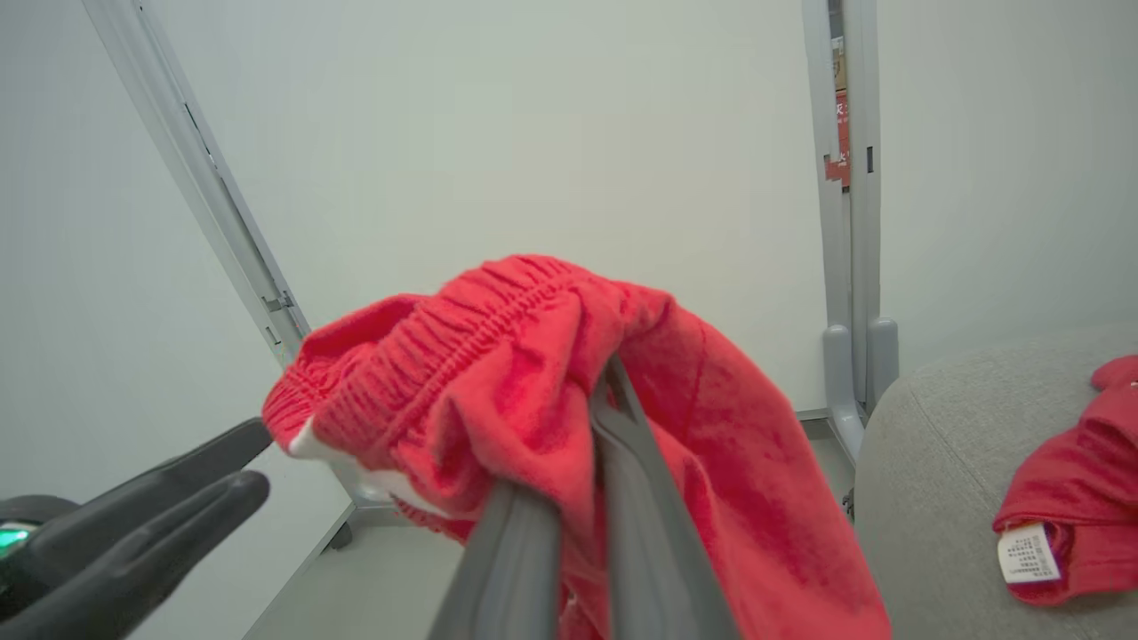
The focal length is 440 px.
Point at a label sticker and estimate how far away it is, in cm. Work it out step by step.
Position in the image: (1029, 565)
Endpoints: (1018, 528), (1033, 581)
Size in the image = √((1033 - 1018)² + (581 - 528)²) = 55 px
Actual size ≈ 2.7 cm
Depth = focal length × actual size / size in the image = 440 × 2.7 / 55 = 21.6 cm
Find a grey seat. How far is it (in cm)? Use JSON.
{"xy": [965, 416], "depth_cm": 32.5}
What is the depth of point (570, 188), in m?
0.678
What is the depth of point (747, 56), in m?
0.568
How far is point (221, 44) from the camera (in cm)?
67.5
